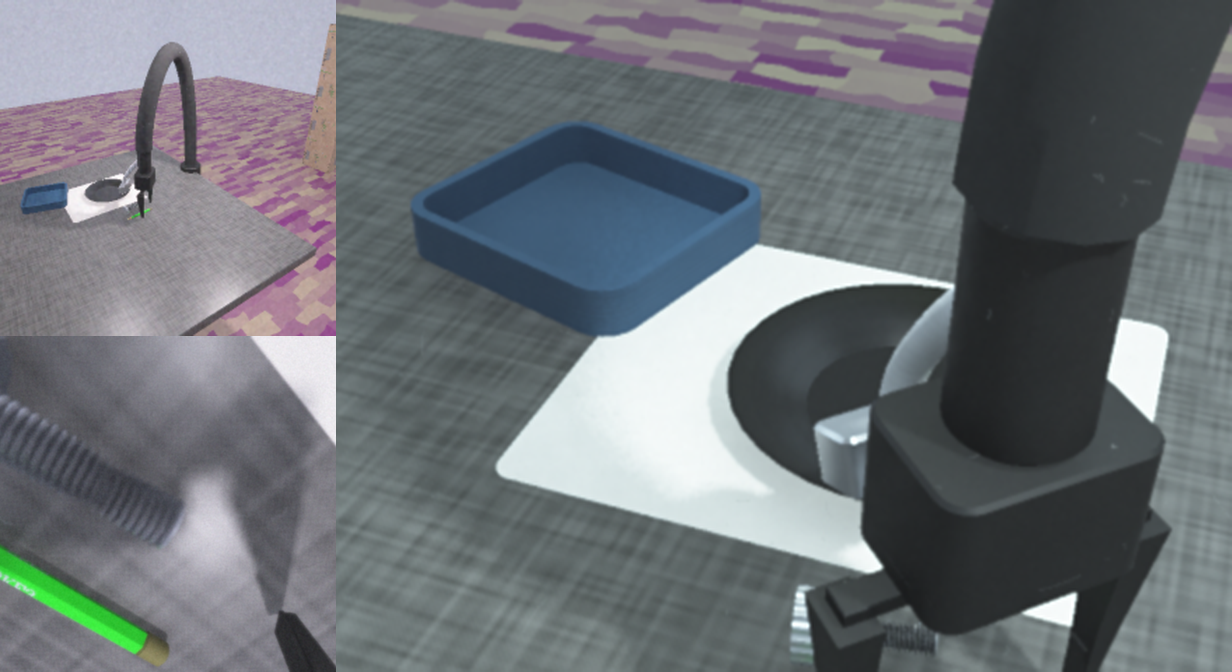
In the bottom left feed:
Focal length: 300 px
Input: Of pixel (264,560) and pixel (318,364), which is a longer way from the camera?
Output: pixel (264,560)
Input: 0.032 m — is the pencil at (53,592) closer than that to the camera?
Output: no
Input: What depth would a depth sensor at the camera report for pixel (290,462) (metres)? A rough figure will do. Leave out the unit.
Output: 0.07
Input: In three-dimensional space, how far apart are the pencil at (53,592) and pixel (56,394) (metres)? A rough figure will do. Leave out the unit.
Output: 0.05
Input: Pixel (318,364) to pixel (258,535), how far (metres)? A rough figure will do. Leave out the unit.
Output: 0.04
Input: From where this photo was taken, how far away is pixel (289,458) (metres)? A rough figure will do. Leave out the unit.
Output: 0.07
